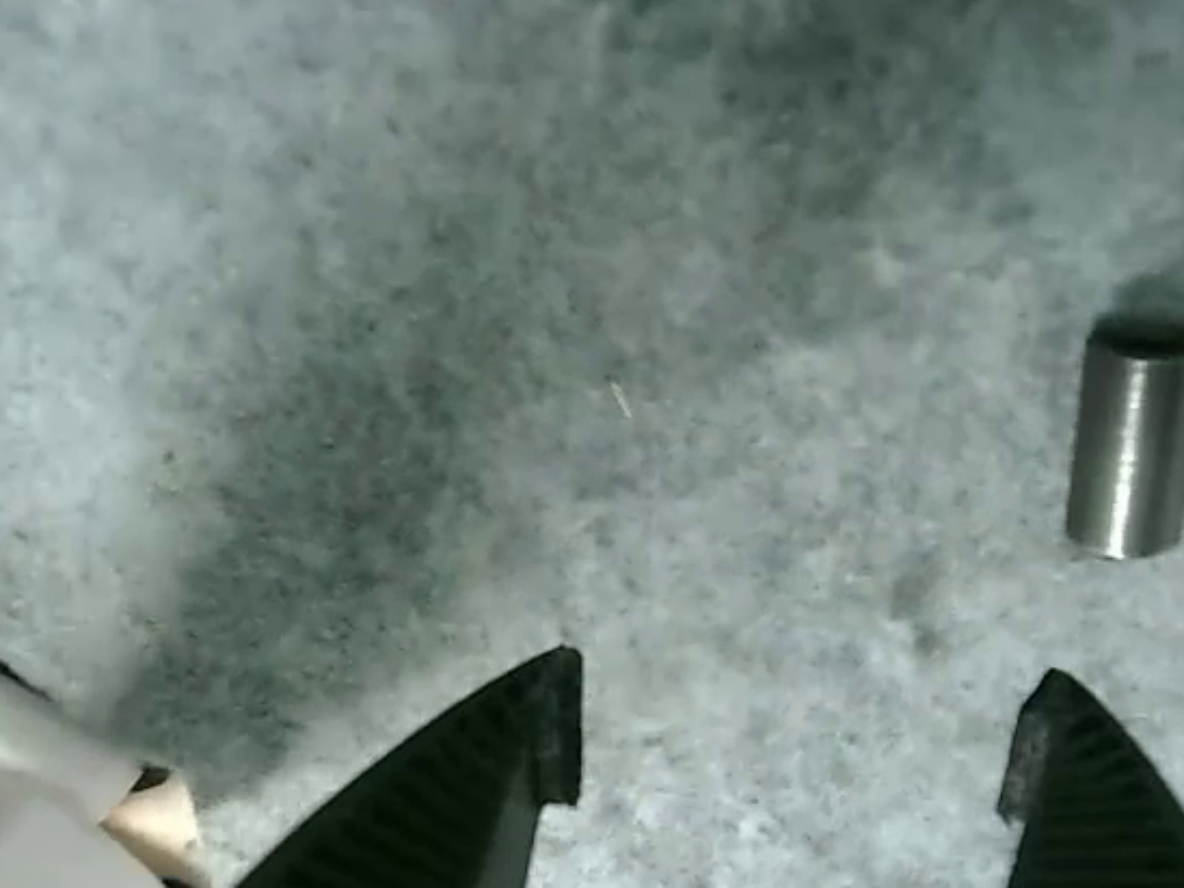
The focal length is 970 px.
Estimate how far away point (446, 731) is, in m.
0.106
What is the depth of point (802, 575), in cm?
17.8
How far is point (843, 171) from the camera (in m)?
0.147
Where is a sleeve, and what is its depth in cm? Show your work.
Location: (1141, 439)
Edge pixels: (1123, 558), (1155, 316)
Apparent size = √((1155 - 1123)² + (558 - 316)²) = 244 px
Real size ≈ 3.9 cm
Distance = focal length × real size / apparent size = 970 × 3.9 / 244 = 15.5 cm
